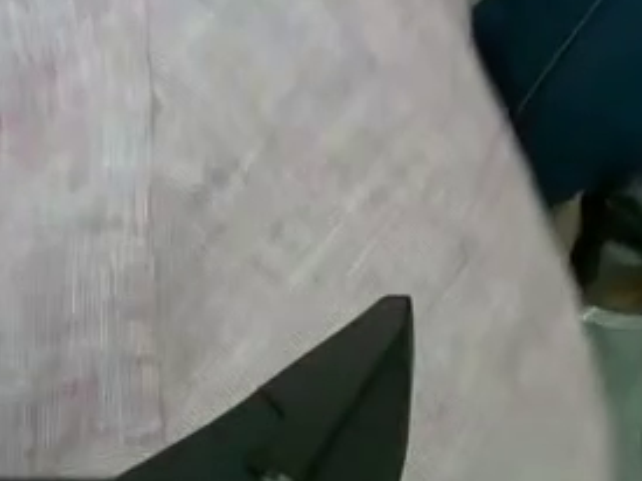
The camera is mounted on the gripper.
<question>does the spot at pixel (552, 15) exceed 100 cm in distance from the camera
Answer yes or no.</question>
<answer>No</answer>
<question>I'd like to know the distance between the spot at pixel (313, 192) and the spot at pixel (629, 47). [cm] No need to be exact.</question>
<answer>34</answer>
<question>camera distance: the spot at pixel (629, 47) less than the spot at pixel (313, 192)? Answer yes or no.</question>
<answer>No</answer>
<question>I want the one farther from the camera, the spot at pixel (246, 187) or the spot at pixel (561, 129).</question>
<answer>spot at pixel (561, 129)</answer>
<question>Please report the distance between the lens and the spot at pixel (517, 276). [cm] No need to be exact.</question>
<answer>19</answer>
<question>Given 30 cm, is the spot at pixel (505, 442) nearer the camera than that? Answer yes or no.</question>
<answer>Yes</answer>
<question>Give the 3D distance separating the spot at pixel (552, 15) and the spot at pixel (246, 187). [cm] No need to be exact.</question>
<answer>35</answer>
